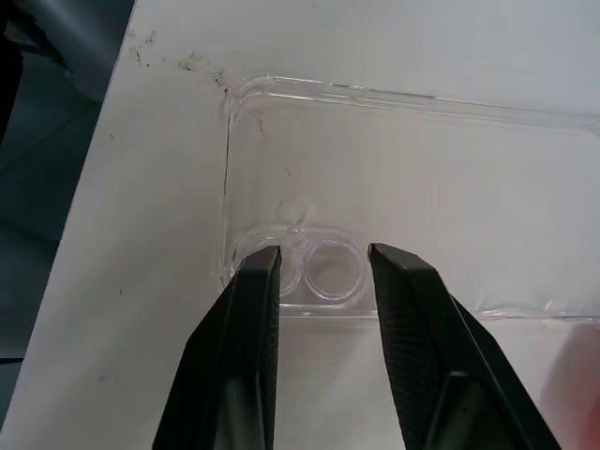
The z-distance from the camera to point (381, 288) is 3.5 inches.
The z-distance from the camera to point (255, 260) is 3.3 inches.
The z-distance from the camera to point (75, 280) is 4.0 inches.
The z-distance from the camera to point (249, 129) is 4.9 inches.
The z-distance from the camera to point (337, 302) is 4.3 inches.
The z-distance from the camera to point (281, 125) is 5.0 inches.
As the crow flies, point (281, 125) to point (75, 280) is 3.1 inches.
